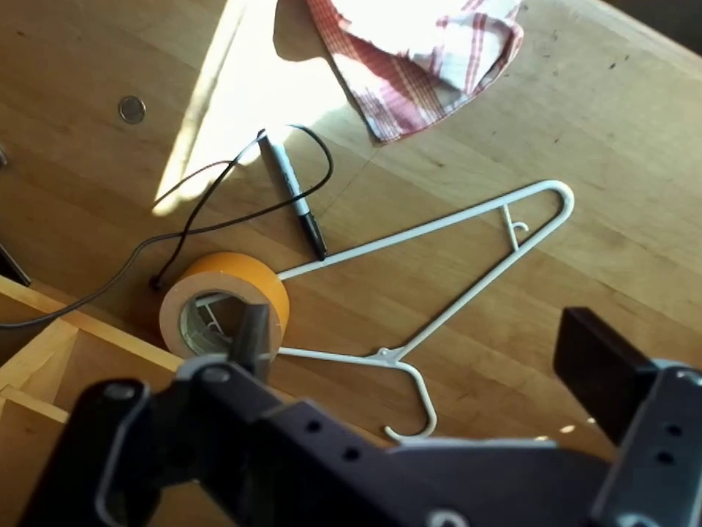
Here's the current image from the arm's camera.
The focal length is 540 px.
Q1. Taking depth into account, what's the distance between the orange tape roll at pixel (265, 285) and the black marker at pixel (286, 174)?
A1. Estimated: 0.104 m.

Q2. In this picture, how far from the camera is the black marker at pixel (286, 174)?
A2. The black marker at pixel (286, 174) sits about 0.486 m away.

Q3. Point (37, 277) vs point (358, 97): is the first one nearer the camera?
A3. No.

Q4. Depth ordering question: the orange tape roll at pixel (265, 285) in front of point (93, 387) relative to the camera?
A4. No.

